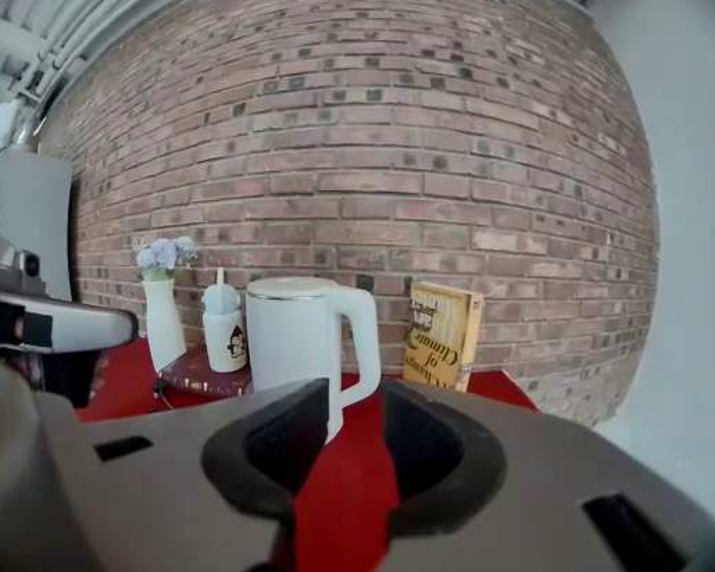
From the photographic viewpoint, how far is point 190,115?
0.415 metres

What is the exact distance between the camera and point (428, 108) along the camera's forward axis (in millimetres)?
402

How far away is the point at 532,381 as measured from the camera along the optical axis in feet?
1.648

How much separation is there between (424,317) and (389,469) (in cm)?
28.0

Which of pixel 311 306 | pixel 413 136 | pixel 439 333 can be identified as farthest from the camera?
pixel 413 136

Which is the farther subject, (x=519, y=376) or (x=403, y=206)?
(x=519, y=376)

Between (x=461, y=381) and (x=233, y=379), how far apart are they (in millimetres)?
435

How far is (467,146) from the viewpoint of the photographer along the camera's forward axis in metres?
0.414

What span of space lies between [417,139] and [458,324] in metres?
0.412

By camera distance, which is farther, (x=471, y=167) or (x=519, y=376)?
(x=519, y=376)

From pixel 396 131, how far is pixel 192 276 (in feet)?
2.132

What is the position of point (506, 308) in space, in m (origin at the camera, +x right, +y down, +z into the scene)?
(0.376, 0.060, 0.472)

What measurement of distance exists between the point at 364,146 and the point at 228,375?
581 mm

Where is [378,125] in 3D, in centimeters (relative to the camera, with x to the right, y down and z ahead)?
(5.0, -37.2, 41.6)

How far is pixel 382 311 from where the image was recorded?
485 millimetres

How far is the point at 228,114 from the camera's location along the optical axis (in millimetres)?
416

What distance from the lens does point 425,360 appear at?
417 mm

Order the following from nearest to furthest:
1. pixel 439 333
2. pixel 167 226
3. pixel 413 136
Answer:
pixel 439 333 → pixel 413 136 → pixel 167 226

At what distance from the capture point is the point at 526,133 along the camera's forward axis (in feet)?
1.294

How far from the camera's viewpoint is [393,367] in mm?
505

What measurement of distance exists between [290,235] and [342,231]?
12.1cm

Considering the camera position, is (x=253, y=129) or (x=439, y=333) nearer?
(x=439, y=333)

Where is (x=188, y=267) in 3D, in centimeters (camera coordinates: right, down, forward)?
(-47.2, -5.0, 48.9)
